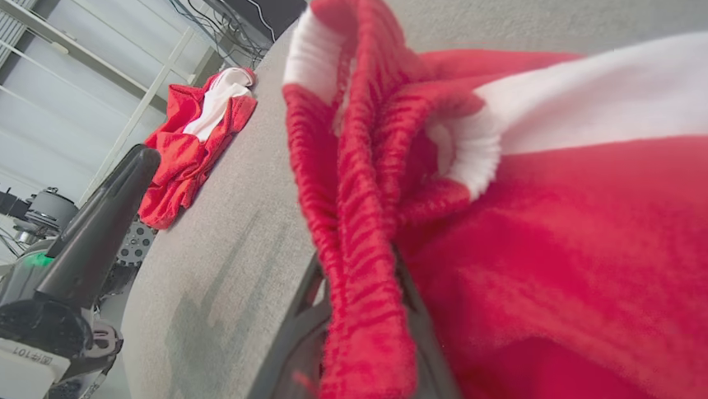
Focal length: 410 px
the spot at (216, 109) camera depth = 42.7 cm.
viewer distance to the spot at (151, 38) = 229.9 cm.
the spot at (250, 24) range from camera = 177.7 cm.
